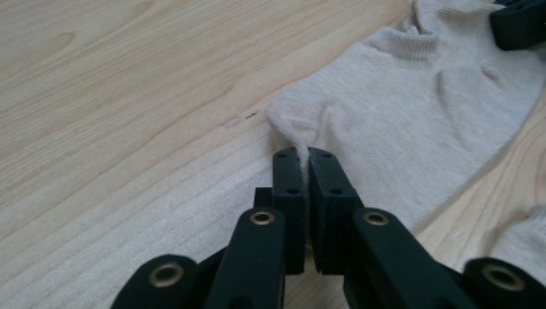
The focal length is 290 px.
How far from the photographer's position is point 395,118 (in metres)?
0.118

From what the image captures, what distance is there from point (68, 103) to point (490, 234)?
19.2 cm

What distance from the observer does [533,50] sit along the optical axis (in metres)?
0.148

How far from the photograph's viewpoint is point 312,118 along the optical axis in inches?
4.68

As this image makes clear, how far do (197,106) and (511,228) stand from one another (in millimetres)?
137

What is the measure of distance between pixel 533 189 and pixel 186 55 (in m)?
0.173

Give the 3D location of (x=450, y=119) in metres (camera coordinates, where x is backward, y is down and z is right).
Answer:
(-0.117, -0.014, 0.072)

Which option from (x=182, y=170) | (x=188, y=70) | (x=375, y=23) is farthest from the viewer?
(x=375, y=23)

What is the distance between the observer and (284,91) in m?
0.139

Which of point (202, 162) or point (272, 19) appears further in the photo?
point (272, 19)

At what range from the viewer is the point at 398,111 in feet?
0.398

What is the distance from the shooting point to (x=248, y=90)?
146 mm

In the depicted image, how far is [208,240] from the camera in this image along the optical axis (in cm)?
10.7

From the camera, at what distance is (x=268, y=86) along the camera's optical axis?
14.7 cm

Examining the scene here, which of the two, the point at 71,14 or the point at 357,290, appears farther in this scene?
the point at 71,14

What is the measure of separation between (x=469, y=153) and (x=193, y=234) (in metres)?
0.106

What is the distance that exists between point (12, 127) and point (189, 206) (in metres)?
0.096

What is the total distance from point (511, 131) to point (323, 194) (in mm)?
97

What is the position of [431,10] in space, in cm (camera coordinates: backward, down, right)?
(-15.9, -7.9, 8.7)

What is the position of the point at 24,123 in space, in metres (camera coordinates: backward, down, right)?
(-0.135, -0.014, -0.116)

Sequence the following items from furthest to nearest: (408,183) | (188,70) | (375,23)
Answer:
(375,23) → (188,70) → (408,183)

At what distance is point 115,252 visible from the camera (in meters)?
0.105

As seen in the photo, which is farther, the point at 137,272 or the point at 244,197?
the point at 244,197
